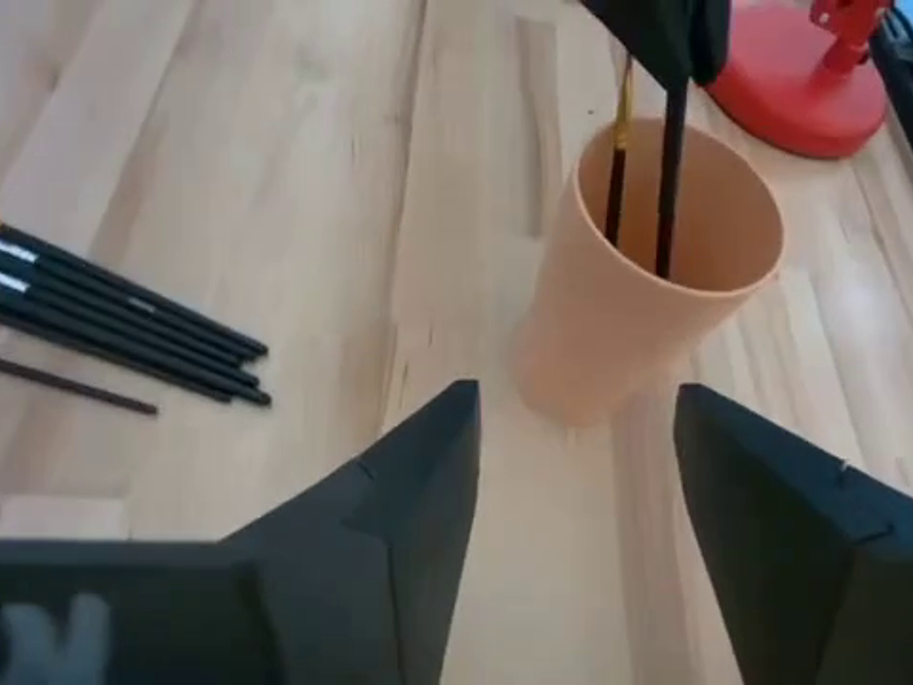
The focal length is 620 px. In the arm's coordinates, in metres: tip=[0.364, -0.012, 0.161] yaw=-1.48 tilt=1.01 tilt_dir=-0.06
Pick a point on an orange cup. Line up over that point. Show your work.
Orange cup: at (617, 322)
Where the gripper would land: (457, 638)
Error right in the image ≈ 0.035 m
Error up in the image ≈ 0.082 m
Image right, in the arm's axes = (cos(yaw), sin(yaw)) = (cos(-1.48), sin(-1.48)) = (0.091, -0.996)
Image up, in the arm's axes = (-sin(yaw), cos(yaw)) = (0.996, 0.091)
Move = error right × image right + error up × image up = 0.035 × (0.091, -0.996) + 0.082 × (0.996, 0.091) = (0.085, -0.027) m
Target = tip + move = (0.364, -0.012) + (0.085, -0.027) = (0.449, -0.039) m
Length of the move = √(0.085² + (-0.027)²) = 0.089 m
Lined up already (within 0.02 m)? 0.089 ≥ 0.02, so no
